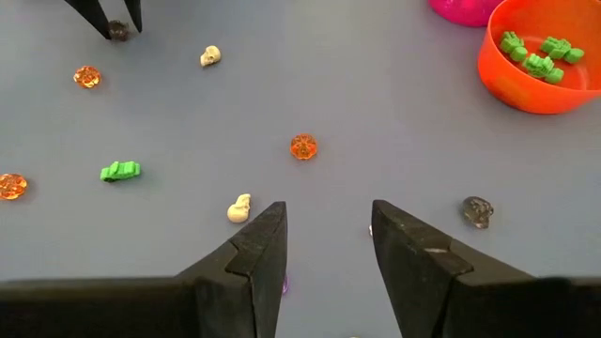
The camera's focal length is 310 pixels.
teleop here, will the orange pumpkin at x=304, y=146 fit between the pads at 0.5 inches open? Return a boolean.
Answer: false
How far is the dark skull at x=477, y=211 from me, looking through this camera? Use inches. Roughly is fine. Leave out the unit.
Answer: 9
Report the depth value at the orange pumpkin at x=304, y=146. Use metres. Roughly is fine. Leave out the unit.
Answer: 0.26
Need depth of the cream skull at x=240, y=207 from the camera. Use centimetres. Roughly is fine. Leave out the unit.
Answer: 24
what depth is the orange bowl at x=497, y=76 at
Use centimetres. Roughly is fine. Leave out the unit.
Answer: 27
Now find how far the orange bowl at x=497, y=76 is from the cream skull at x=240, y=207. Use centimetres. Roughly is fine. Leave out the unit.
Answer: 25
